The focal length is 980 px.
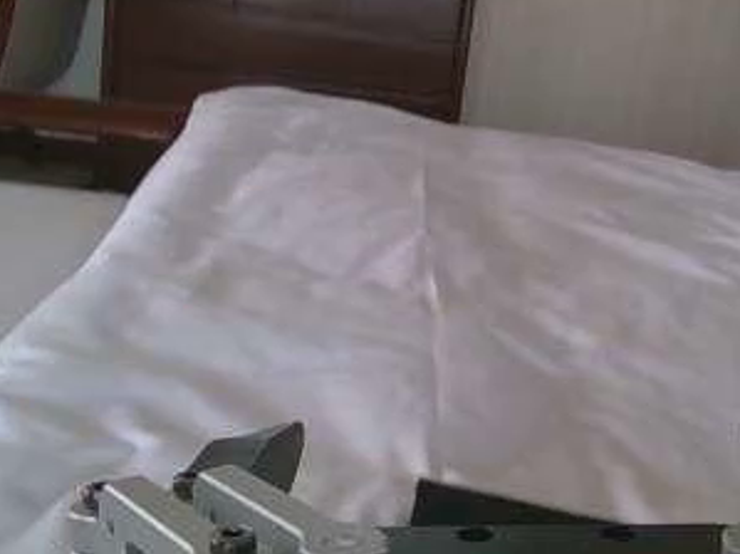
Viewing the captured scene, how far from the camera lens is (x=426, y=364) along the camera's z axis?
2.173 ft

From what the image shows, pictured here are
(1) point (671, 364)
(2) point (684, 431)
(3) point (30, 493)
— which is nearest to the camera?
(3) point (30, 493)

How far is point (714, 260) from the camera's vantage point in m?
1.019

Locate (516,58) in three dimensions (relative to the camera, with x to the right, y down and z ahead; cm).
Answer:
(55.2, -82.6, 360.1)

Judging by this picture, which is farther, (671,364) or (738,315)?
(738,315)

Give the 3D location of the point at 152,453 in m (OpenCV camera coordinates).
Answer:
(-0.114, 0.093, 0.539)

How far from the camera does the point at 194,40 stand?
310.7cm

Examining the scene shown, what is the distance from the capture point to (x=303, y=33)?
310.3 cm

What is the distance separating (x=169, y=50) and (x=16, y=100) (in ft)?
4.844

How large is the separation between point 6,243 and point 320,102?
564 mm

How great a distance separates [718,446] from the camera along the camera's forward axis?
0.637m

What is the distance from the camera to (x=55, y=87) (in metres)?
3.568

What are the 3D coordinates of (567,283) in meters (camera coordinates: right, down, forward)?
(0.187, 0.005, 0.906)

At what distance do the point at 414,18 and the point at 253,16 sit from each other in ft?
1.664

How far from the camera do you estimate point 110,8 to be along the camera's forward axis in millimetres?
3083

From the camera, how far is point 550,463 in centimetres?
58.1

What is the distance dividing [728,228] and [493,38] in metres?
2.550

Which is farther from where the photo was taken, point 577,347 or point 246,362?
point 577,347

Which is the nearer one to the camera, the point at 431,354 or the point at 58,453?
the point at 58,453

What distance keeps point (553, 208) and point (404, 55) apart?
81.54 inches

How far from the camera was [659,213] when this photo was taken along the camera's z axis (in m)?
1.210

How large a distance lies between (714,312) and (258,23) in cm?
247.7

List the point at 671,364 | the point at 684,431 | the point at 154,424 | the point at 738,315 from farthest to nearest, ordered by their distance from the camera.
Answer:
the point at 738,315, the point at 671,364, the point at 684,431, the point at 154,424
